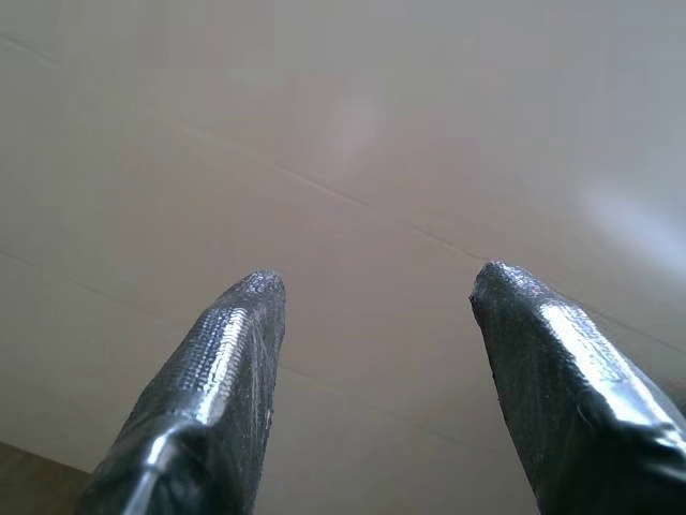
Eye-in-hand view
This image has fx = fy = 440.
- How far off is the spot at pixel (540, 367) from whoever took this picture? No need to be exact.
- About 7 cm
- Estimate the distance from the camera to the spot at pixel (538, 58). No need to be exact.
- About 31 cm
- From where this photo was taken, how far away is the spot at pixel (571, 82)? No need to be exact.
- About 31 cm
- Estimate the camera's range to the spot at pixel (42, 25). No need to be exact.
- About 35 cm
